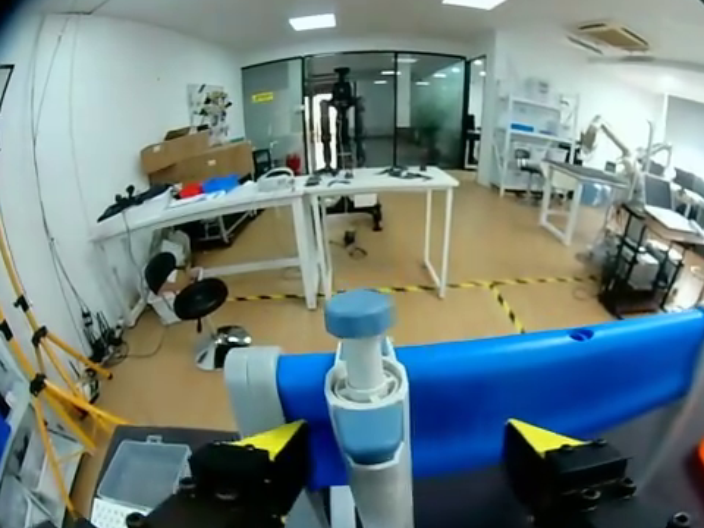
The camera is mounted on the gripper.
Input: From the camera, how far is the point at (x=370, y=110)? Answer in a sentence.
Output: The camera is separated from the point at (x=370, y=110) by 5.12 metres.
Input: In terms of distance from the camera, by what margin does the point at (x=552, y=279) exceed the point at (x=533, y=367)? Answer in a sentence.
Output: Taking the point at (x=533, y=367) as the reference, the point at (x=552, y=279) is farther away by 1.88 metres.
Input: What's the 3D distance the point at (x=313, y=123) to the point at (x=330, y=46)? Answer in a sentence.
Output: The real-world distance between the point at (x=313, y=123) and the point at (x=330, y=46) is approximately 1.54 metres.
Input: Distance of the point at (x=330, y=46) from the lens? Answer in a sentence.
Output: The range from the camera to the point at (x=330, y=46) is 4.59 metres.
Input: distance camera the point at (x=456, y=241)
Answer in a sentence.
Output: From the viewpoint of this photo, the point at (x=456, y=241) is 2.63 metres away.
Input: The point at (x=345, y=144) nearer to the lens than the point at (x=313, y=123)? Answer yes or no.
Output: yes
